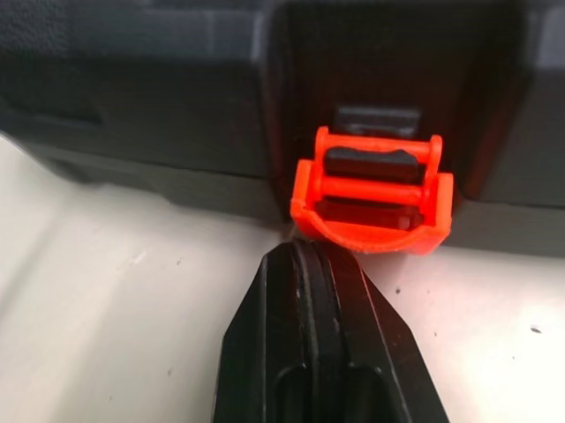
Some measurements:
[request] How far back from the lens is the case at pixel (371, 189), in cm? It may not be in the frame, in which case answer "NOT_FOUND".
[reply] 7.2
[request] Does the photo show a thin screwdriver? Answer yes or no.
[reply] No
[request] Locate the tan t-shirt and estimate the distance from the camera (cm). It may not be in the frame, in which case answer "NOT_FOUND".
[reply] NOT_FOUND
